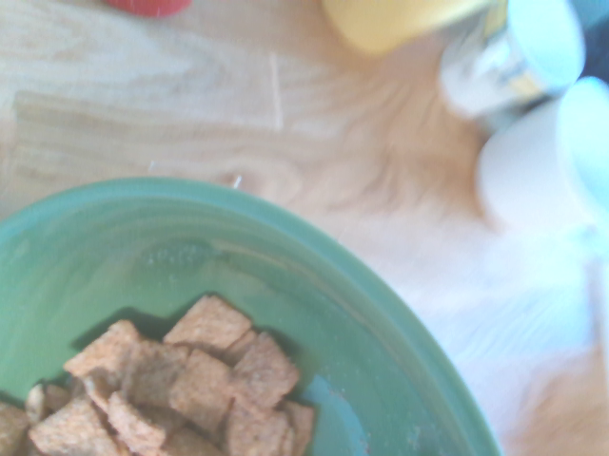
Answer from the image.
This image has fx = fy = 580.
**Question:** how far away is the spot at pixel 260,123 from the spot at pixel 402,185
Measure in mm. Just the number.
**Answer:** 117

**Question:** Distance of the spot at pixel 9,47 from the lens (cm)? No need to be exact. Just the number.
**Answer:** 28

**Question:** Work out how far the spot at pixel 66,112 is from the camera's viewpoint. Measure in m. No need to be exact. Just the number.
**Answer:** 0.28

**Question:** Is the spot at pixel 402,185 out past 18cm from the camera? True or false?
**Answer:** True

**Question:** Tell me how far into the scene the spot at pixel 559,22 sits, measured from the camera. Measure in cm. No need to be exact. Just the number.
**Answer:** 40

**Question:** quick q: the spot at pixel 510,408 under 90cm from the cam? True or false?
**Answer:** True

